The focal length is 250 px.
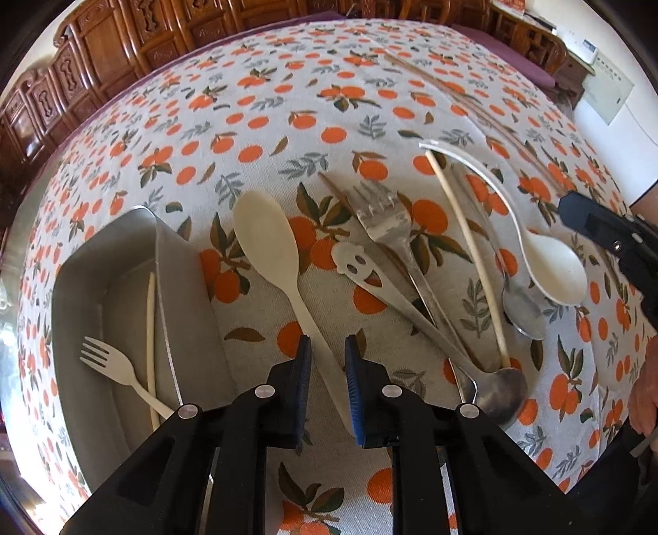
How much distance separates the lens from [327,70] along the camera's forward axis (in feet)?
0.739

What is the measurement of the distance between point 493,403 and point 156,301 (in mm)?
221

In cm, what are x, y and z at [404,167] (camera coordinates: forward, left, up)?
(17.0, -5.7, 8.4)

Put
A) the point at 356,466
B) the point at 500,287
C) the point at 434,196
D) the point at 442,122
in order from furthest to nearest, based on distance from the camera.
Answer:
the point at 442,122 → the point at 434,196 → the point at 500,287 → the point at 356,466

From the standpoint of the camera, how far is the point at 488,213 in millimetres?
156

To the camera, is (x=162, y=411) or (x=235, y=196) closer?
(x=162, y=411)

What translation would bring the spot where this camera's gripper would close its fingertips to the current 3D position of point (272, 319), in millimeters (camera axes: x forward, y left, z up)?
(11, 32, 12)

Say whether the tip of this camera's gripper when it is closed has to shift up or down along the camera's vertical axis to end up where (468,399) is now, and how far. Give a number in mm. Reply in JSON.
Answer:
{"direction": "down", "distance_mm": 35}

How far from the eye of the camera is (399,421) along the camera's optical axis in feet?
0.206

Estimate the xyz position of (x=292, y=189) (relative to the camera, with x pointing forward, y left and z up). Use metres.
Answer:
(0.168, 0.025, 0.063)

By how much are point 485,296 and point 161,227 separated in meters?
0.192

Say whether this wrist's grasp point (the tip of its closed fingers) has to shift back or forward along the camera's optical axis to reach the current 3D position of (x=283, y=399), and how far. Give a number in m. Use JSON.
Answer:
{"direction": "back", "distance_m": 0.054}

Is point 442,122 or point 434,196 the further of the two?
point 442,122

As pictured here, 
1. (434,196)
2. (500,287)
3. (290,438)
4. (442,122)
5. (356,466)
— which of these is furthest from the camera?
(442,122)

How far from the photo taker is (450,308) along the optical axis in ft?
0.451

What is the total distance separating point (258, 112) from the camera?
0.202m

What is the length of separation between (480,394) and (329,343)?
0.091 m

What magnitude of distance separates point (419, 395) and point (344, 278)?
8.0 cm

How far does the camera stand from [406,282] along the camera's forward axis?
0.144 meters

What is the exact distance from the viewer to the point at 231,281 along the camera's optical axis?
15.0cm

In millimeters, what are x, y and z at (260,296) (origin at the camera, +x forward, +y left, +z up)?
(146, 40, -10)

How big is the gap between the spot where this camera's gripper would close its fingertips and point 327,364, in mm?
11

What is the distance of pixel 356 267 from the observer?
0.147 m

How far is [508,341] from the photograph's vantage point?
128mm

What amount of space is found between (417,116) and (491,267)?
0.504 ft

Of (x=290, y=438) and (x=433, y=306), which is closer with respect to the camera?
(x=290, y=438)

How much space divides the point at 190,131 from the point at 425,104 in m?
0.245
